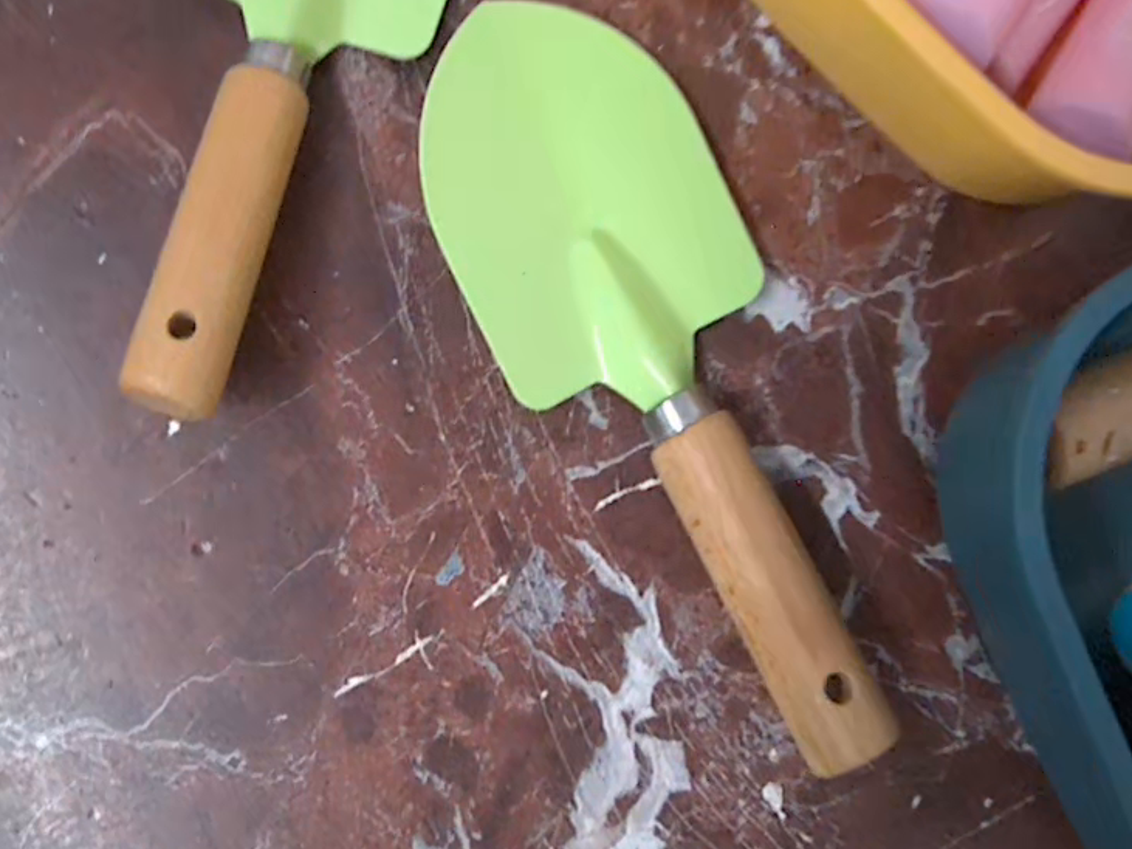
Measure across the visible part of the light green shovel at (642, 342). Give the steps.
Physical size ≈ 19.3 cm
Edge pixels: (485, 5), (842, 770)
Size in the image = √((842 − 485)² + (770 − 5)²) = 844 px
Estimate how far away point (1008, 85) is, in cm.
24.6
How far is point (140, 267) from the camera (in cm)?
26.9
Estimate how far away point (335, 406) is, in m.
0.268
